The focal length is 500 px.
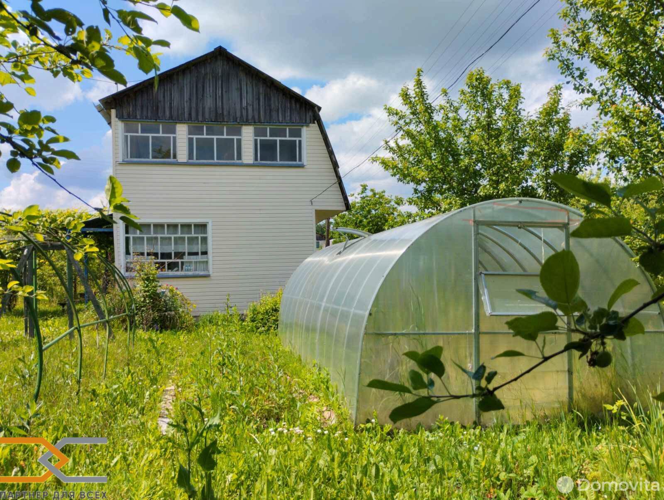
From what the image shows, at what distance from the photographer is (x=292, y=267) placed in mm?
14516

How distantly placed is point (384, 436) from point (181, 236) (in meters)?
10.5

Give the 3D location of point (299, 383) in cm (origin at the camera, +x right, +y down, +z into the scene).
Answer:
(-42, 171, 637)

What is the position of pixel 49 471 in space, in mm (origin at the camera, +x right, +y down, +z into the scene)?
(-1791, 1408, 3158)

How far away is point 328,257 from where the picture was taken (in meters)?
8.85

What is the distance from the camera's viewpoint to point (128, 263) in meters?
13.5

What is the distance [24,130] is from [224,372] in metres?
4.45

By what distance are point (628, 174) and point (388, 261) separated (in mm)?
4756

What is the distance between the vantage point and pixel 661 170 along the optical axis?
7.11 metres

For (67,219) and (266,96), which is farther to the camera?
(266,96)

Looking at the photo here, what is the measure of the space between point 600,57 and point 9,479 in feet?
30.6

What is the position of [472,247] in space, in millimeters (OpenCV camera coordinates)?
(1604, -29, 5703)

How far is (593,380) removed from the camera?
226 inches

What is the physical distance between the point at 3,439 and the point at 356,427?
3072mm

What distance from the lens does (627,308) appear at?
581cm

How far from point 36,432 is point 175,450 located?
1.07 metres

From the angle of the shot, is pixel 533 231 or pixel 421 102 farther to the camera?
pixel 421 102

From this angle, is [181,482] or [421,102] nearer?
[181,482]

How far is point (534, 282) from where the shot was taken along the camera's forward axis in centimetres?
587

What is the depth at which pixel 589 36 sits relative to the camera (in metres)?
8.65

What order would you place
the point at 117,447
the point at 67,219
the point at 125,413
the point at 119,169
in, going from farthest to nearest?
1. the point at 119,169
2. the point at 125,413
3. the point at 117,447
4. the point at 67,219

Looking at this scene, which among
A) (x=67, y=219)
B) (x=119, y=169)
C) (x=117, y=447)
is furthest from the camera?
(x=119, y=169)

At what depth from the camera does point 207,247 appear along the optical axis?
1411 centimetres
